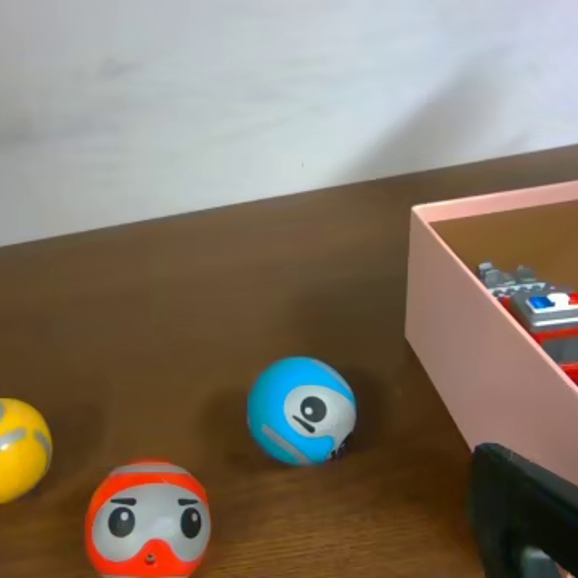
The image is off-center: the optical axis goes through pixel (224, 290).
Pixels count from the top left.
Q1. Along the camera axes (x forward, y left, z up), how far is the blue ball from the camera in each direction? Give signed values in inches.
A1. (10.4, -1.6, -2.3)

